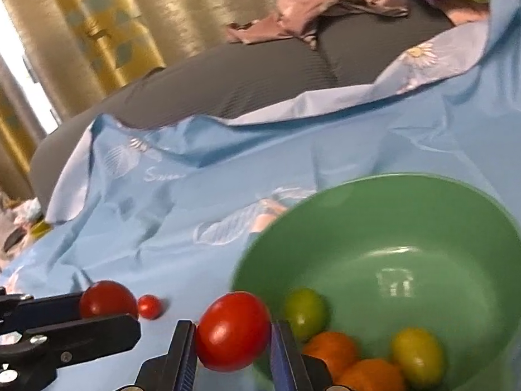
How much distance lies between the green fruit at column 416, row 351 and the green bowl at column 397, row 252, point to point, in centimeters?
Around 11.5 centimeters, point to point.
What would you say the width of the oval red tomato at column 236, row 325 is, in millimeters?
That'd be about 29 millimeters.
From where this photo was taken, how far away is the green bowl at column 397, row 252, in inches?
Maybe 11.1 inches.
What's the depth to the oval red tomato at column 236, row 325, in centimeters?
I'd estimate 11.1 centimeters.
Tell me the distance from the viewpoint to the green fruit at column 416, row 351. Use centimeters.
Close to 18.7 centimeters.
